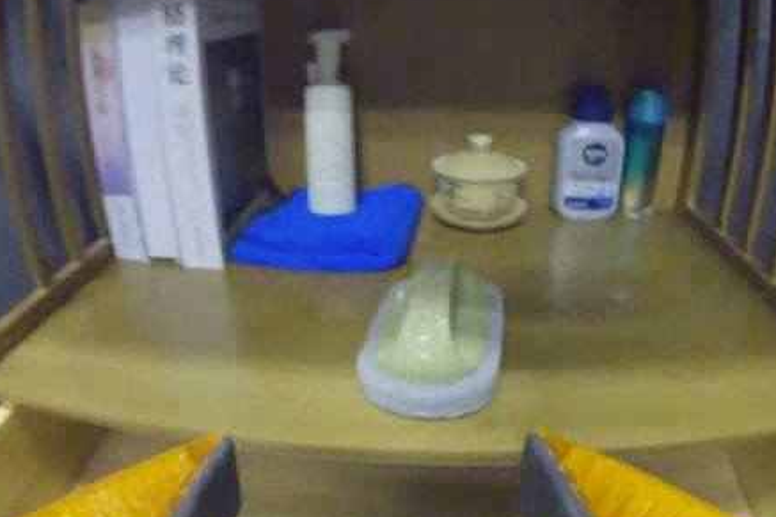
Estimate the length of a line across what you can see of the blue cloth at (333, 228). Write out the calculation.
True size: about 14.0 cm
Edge pixels: (245, 228), (416, 228)
Size in the image = 416 - 245 = 171 px
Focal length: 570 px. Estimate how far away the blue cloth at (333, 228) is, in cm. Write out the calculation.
Distance = focal length * true size / size in the image = 570 * 14.0 / 171 = 46.7 cm
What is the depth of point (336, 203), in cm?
51.4
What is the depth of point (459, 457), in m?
0.25
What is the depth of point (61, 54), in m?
0.36
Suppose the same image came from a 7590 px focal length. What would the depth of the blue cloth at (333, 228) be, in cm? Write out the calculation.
Distance = focal length * true size / size in the image = 7590 * 14.0 / 171 = 621.4 cm
